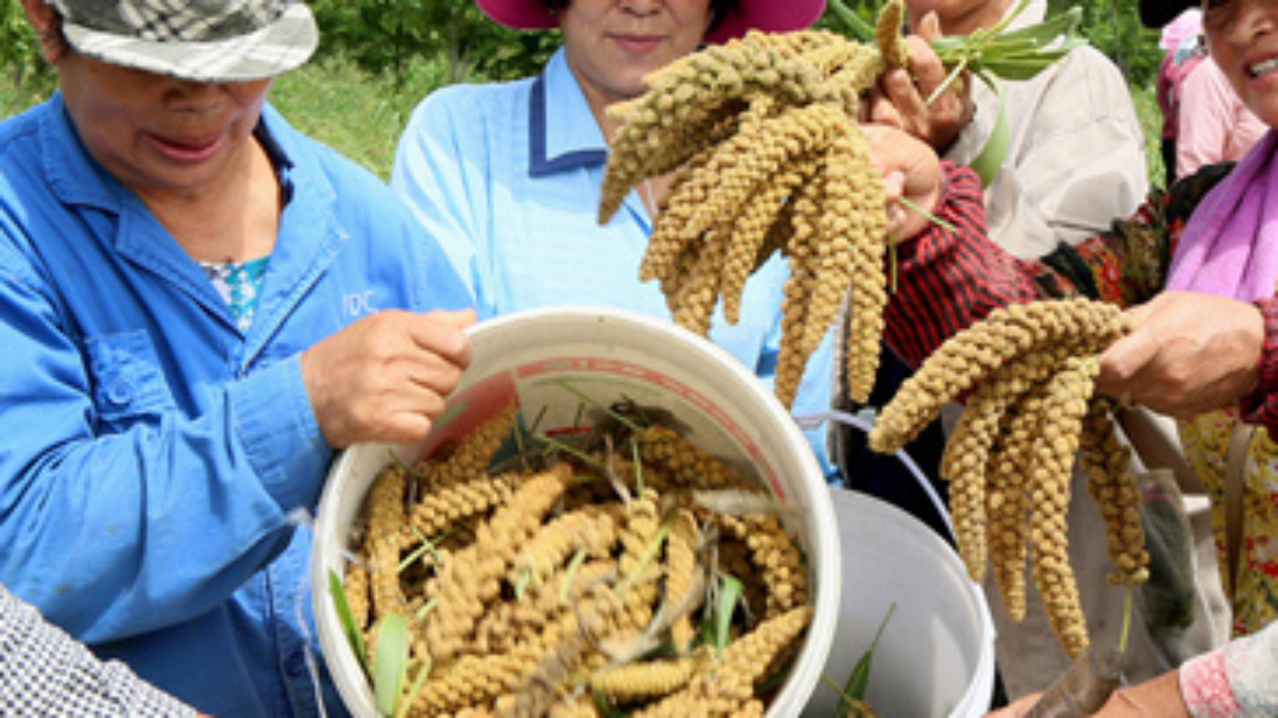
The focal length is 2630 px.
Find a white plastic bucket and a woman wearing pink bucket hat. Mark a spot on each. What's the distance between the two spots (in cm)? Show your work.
White plastic bucket: at (561, 397), depth ≈ 175.3 cm
Woman wearing pink bucket hat: at (614, 22), depth ≈ 239.7 cm
Gap across the image ≈ 30.9 cm
Depth gap = 239.7 - 175.3 = 64.4 cm
Distance = √(gap across the image² + depth gap²) = √(30.9² + 64.4²) = 71.4 cm
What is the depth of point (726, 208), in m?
1.606
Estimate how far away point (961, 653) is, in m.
1.779
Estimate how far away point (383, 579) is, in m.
1.642
